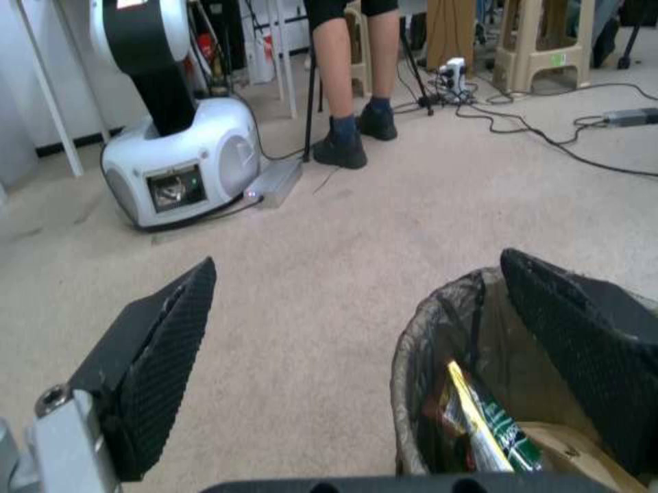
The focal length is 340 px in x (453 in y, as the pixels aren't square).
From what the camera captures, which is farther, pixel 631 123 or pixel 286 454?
pixel 631 123

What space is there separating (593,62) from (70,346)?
91.29 inches

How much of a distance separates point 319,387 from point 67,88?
1717 mm

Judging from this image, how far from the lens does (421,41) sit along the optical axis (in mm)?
2273

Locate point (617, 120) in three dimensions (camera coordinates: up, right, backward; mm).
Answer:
(344, 1029, -1164)

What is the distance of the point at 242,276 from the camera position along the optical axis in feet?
2.70

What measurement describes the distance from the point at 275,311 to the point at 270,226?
296 millimetres

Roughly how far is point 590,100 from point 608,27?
1.689ft

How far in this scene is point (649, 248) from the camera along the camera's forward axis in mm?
704

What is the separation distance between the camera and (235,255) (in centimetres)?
88.5

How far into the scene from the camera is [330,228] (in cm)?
93.3

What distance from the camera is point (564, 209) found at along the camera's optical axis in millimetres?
852

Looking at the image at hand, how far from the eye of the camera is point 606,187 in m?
0.89

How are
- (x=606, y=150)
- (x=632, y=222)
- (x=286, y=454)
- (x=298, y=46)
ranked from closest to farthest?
(x=286, y=454), (x=632, y=222), (x=606, y=150), (x=298, y=46)

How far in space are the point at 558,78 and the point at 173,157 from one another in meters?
1.76

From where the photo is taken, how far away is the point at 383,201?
1.00 meters

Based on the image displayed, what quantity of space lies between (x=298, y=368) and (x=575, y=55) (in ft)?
5.20

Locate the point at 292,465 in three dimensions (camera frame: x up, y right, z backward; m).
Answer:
(-0.241, -0.052, -0.494)

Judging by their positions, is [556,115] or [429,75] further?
[429,75]

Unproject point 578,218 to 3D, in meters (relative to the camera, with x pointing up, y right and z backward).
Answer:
(0.059, 0.624, -0.820)

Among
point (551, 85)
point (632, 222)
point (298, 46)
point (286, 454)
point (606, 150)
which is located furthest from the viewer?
point (298, 46)

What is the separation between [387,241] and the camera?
2.821ft

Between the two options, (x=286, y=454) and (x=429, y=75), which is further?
(x=429, y=75)
